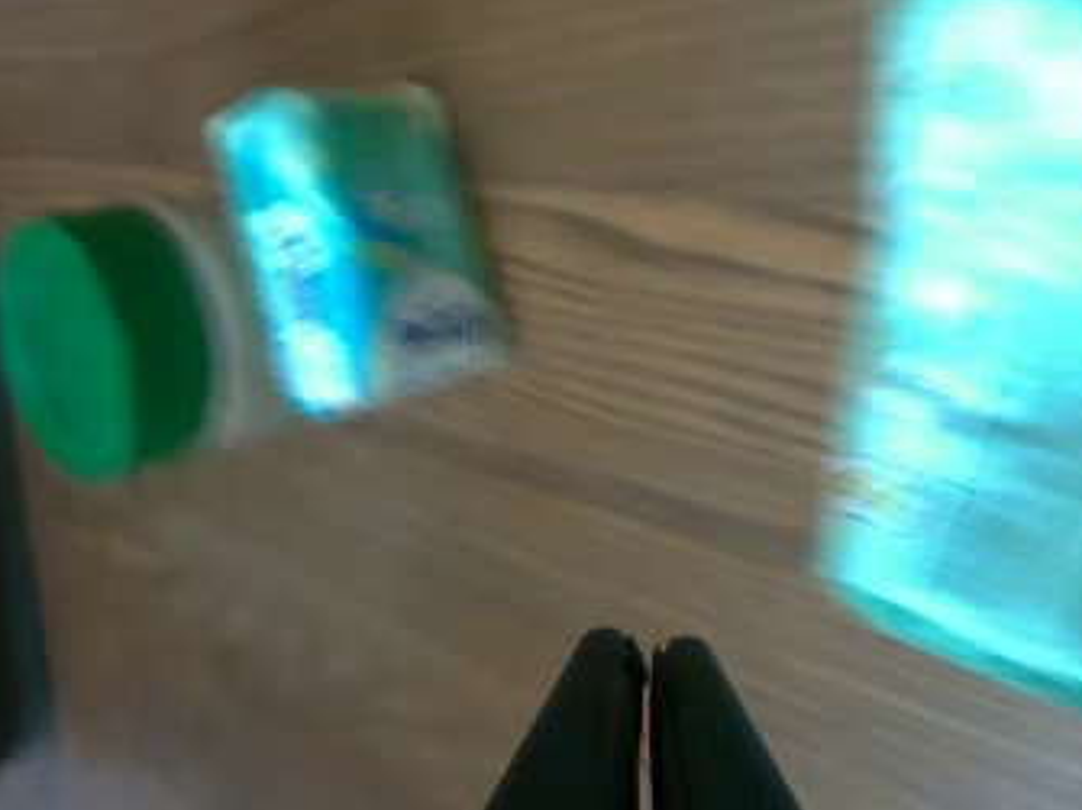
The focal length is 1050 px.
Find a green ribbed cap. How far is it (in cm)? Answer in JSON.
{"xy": [95, 301], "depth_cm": 23.7}
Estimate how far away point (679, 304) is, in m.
0.241
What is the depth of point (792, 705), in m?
0.244
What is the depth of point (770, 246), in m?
0.224
